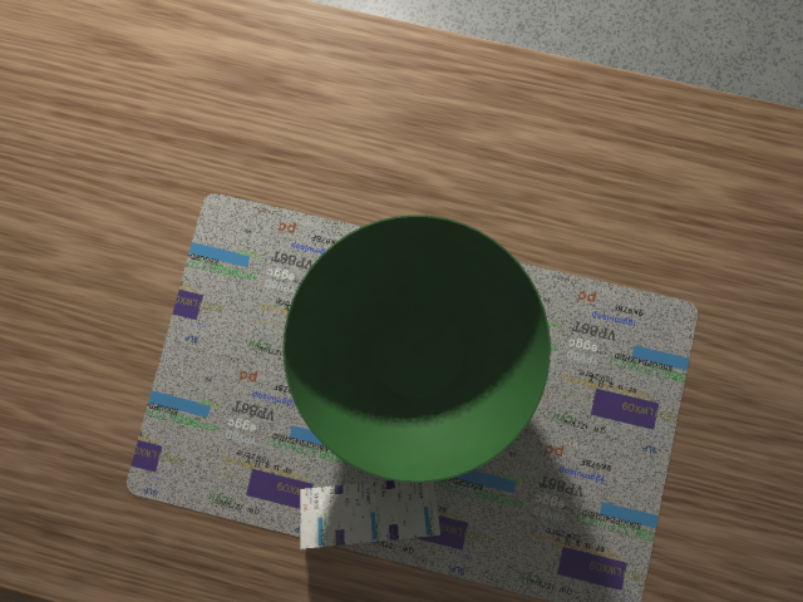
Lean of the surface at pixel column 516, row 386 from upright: 29°
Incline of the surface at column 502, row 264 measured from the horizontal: 72°
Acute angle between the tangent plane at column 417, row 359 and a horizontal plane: 0°
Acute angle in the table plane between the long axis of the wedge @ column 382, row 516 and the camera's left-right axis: 6°
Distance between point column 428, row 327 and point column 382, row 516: 20.5cm
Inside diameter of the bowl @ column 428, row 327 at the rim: 24.5cm
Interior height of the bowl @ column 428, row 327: 11.7cm
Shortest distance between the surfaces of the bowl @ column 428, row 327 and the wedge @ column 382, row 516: 6.5cm
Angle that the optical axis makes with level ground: 83°
